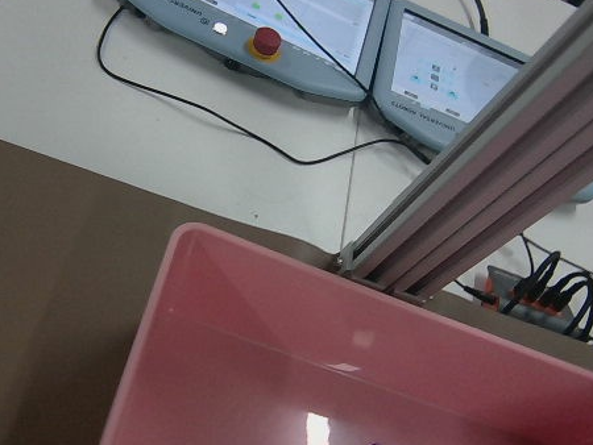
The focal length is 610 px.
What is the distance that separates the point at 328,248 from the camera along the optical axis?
60.4cm

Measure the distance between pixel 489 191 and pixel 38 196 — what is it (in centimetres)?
28.5

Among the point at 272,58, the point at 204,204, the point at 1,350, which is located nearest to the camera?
the point at 1,350

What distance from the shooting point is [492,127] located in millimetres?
309

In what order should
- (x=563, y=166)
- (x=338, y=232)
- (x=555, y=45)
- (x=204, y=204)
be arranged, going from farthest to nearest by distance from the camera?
1. (x=338, y=232)
2. (x=204, y=204)
3. (x=563, y=166)
4. (x=555, y=45)

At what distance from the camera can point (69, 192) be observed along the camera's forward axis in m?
0.413

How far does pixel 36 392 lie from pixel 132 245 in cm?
11.3

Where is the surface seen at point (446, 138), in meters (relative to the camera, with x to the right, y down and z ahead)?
(0.168, -0.094, 0.700)

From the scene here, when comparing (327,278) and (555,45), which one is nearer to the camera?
(555,45)

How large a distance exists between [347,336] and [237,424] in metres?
0.087

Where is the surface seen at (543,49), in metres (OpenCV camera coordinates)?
(0.113, -0.079, 0.287)

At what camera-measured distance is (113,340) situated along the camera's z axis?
0.372 meters

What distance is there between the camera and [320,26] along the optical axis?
2.373ft

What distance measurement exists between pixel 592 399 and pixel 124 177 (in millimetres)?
414

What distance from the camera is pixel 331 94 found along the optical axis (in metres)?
0.679

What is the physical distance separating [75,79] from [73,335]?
1.060 ft

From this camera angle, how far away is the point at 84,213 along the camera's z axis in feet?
1.344

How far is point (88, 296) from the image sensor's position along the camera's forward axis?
381 mm

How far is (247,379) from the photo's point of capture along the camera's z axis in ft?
1.279

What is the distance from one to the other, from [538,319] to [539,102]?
38.8 centimetres

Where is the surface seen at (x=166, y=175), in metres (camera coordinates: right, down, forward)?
(-0.123, -0.044, 0.579)

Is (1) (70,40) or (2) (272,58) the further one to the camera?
(2) (272,58)

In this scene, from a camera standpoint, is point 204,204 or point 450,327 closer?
point 450,327
